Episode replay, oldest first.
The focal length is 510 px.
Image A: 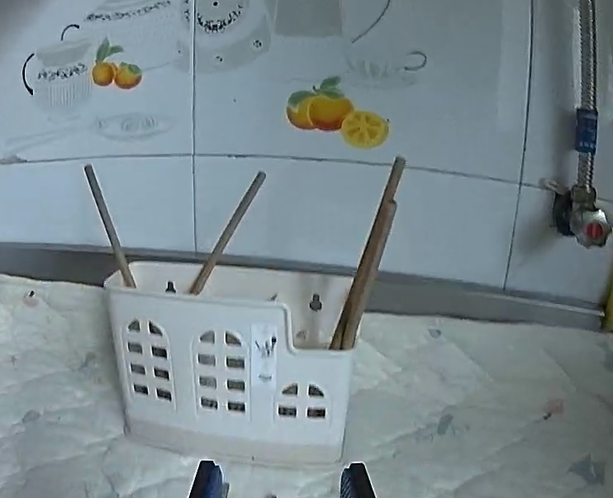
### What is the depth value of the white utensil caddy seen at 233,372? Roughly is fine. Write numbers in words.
Three hundred sixty-three millimetres.

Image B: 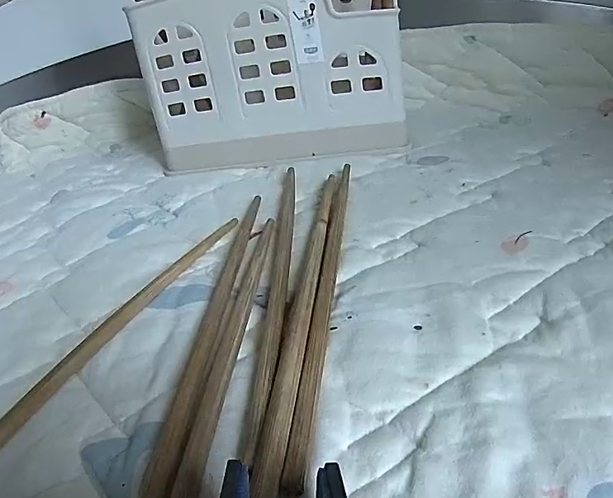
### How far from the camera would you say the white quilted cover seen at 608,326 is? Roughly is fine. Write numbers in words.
One hundred sixty-nine millimetres.

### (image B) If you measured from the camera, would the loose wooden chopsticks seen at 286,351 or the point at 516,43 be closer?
The loose wooden chopsticks seen at 286,351.

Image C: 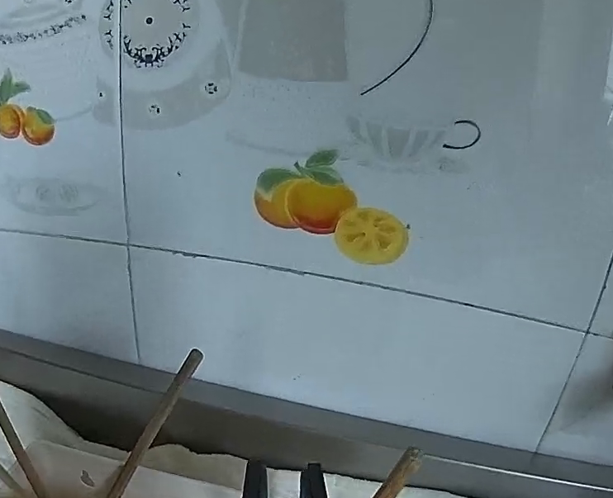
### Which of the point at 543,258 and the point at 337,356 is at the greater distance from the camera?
The point at 337,356.

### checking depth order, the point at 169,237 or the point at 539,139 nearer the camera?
The point at 539,139.

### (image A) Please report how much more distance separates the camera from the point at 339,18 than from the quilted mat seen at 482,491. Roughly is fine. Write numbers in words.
One hundred five millimetres.

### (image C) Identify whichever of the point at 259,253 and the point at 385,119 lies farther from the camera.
The point at 259,253.

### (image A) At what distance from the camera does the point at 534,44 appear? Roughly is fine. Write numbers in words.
Four hundred twenty-six millimetres.

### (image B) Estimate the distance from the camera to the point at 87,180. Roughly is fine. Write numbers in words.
Four hundred twenty-seven millimetres.

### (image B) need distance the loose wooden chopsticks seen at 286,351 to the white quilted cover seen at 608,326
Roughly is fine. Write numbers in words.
One hundred twenty-four millimetres.

